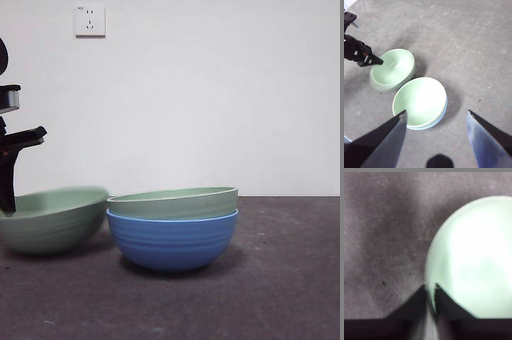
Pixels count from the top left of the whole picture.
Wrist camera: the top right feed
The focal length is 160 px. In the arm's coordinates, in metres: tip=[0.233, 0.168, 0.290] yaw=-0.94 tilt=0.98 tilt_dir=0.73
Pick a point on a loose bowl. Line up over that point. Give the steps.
Loose bowl: pixel (392, 74)
Going straight down, the gripper lands at: (453, 163)
Offset right in the image ≈ -0.189 m
Offset up in the image ≈ 0.269 m
Image right, in the arm's axes = (cos(yaw), sin(yaw)) = (cos(-0.94), sin(-0.94)) = (0.590, -0.808)
Image up, in the arm's axes = (-sin(yaw), cos(yaw)) = (0.808, 0.590)
Move = offset right × image right + offset up × image up = -0.189 × (0.590, -0.808) + 0.269 × (0.808, 0.590) = (0.106, 0.311) m
New position = tip + move = (0.233, 0.168) + (0.106, 0.311) = (0.339, 0.479) m
Length of the move = √(0.106² + 0.311²) = 0.329 m
Already lined up (within 0.02 m)? 0.329 ≥ 0.02, so no
